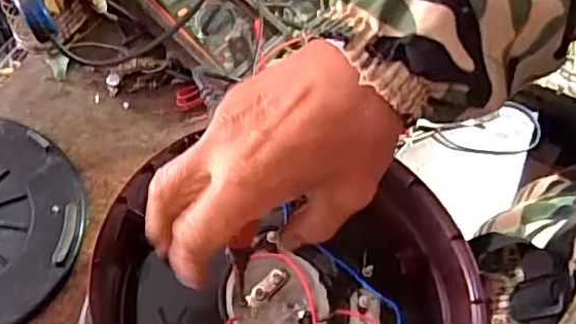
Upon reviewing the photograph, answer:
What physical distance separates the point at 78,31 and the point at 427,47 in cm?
57.7

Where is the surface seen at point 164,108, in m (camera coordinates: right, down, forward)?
(-0.149, -0.063, 0.676)

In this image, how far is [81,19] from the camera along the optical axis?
716 mm

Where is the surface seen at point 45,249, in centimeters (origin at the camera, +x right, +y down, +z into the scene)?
(-24.7, 8.9, 56.5)

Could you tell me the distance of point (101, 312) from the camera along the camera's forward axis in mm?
366

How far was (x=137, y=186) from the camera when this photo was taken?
1.378ft

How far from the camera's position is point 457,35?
0.838ft

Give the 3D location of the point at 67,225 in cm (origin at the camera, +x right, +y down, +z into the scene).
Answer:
(-22.9, 6.6, 57.6)

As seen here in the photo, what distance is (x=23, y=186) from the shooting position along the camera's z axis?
23.38 inches

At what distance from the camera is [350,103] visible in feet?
0.873

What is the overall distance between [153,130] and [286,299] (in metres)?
0.306

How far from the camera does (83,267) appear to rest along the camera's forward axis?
0.569 metres

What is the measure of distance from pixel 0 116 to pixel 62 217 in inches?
6.23

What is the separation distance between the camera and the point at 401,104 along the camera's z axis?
0.887 ft

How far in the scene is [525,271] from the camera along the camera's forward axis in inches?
17.06

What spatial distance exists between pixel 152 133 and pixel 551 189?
1.327ft
